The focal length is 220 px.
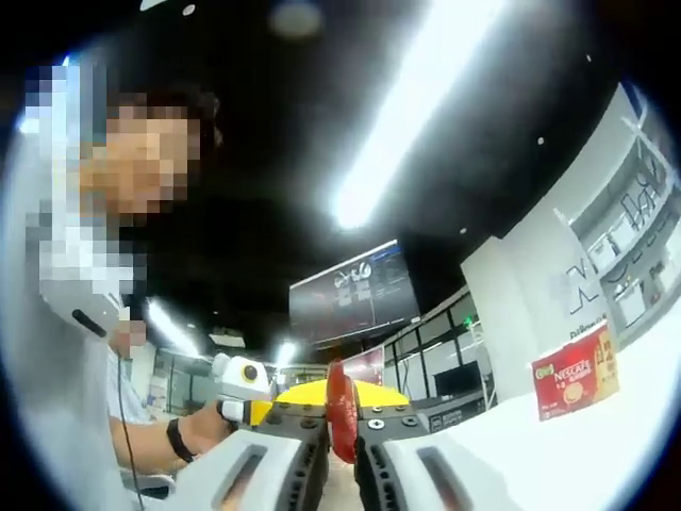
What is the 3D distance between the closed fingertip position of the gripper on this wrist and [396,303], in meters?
0.692

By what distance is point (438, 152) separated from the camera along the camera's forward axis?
165.5 cm

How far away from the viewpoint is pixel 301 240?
97.63 inches

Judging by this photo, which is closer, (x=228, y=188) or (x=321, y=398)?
(x=321, y=398)

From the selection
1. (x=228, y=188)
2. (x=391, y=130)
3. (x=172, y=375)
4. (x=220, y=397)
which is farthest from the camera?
(x=172, y=375)

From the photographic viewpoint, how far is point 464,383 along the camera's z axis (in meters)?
2.678

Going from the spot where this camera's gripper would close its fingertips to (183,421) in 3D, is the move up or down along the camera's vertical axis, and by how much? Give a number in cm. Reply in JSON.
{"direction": "down", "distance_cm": 15.7}

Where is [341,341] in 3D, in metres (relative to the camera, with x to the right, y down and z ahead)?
(-0.010, 0.260, 0.870)

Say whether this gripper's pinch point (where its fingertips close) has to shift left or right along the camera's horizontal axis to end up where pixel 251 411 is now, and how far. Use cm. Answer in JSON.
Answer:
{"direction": "left", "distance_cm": 10.6}

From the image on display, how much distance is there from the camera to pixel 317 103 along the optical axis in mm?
1305

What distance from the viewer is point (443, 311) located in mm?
4102

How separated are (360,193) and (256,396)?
175.0 centimetres

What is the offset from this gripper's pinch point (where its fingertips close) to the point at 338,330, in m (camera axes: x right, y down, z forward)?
(-0.030, 0.164, 0.759)

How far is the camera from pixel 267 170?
1.756 metres

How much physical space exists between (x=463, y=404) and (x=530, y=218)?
2423 millimetres

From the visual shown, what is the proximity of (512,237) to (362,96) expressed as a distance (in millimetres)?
2531

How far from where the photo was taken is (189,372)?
444.1 centimetres

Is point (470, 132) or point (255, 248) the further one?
point (255, 248)

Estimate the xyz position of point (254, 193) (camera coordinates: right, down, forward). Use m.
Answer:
(-0.846, -0.791, 1.925)

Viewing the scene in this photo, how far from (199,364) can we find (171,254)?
368.7 centimetres

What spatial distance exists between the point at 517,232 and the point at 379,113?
2329 millimetres

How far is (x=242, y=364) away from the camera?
28.1cm

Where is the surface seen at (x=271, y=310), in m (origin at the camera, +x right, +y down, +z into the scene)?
(-1.220, 0.586, 3.670)

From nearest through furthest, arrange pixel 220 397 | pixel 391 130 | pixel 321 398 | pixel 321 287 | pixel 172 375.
pixel 321 398 < pixel 220 397 < pixel 321 287 < pixel 391 130 < pixel 172 375

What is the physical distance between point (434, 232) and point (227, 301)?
3287 millimetres

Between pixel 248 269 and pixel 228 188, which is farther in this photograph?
pixel 248 269

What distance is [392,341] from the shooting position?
536.3 centimetres
